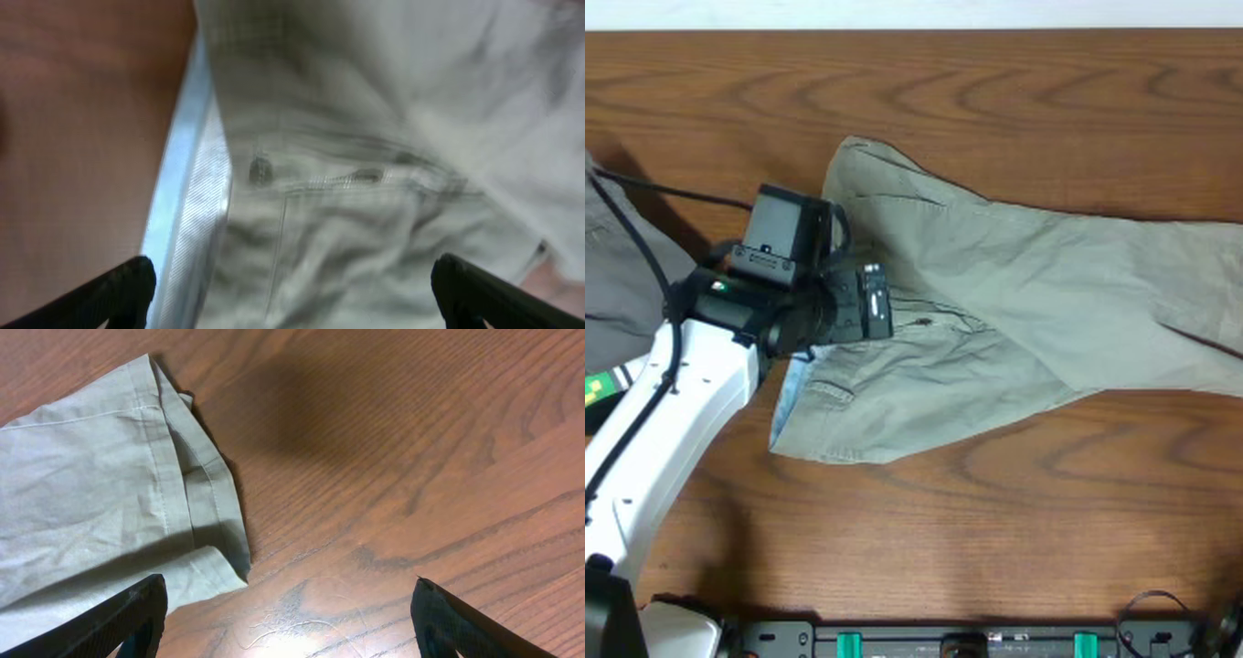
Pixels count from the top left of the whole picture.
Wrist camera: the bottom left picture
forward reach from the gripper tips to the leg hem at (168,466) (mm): 177
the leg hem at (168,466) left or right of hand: left
